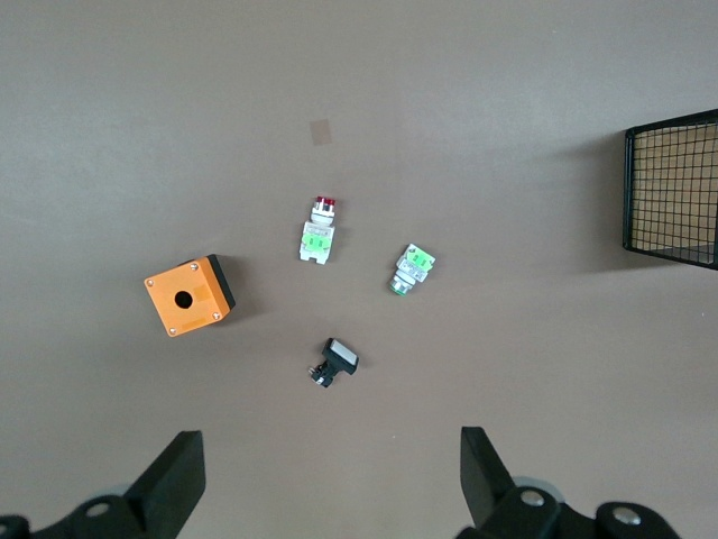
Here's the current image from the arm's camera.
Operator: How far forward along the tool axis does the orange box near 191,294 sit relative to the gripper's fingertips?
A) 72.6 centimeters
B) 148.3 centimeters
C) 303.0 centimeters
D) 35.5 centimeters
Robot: D)
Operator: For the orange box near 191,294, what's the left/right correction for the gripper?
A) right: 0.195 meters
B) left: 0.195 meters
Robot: B)
